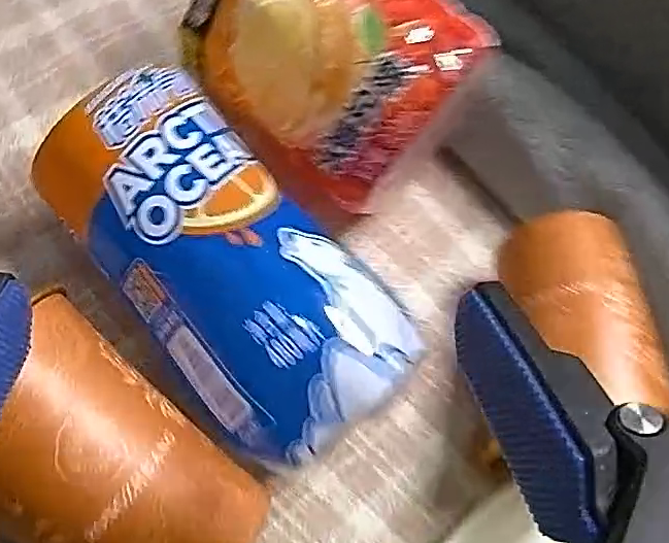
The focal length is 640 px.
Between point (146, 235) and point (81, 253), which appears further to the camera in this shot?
point (81, 253)

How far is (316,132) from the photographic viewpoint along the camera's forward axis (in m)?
0.203

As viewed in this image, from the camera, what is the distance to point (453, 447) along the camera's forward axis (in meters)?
0.229

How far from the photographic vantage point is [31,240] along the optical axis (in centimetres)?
20.9

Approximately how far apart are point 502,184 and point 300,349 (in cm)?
14.2

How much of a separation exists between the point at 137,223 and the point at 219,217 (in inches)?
0.89

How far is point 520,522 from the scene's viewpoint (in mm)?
175

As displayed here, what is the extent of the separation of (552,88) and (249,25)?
13.3 centimetres

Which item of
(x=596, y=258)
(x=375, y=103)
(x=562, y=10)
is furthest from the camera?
(x=562, y=10)

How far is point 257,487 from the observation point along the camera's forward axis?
0.165 meters

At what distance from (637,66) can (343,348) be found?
0.185m

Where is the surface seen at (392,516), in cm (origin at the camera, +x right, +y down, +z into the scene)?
(2.2, 8.7, 21.2)

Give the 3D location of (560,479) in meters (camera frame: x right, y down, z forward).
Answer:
(0.031, 0.029, 0.079)

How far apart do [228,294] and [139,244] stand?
2.9 centimetres

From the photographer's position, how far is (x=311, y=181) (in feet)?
0.714

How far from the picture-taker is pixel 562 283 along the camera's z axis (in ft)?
0.684

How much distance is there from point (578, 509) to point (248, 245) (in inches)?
4.53

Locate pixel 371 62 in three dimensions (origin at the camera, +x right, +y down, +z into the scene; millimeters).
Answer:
(12, -64, 189)

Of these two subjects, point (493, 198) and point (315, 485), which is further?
point (493, 198)

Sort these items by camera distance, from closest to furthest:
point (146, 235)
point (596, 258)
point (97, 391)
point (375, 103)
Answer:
point (97, 391)
point (146, 235)
point (375, 103)
point (596, 258)

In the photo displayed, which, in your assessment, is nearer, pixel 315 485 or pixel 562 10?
pixel 315 485

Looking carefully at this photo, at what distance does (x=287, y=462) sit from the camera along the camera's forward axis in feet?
0.540

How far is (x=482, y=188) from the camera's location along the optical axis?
279 millimetres
